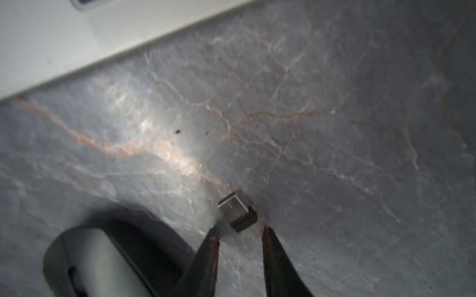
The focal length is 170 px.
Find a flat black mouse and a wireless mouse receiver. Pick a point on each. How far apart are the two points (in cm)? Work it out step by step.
Flat black mouse: pixel (85, 262), depth: about 8.2 cm
Wireless mouse receiver: pixel (238, 210), depth: about 9.1 cm
Gap across the image: about 7.8 cm
Depth gap = 9.1 - 8.2 = 0.9 cm
Straight-line distance = sqrt(gap across the image^2 + depth gap^2) = sqrt(7.8^2 + 0.9^2) = 7.9 cm
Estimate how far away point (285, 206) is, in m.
0.092
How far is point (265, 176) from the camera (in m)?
0.086
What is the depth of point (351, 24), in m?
0.064
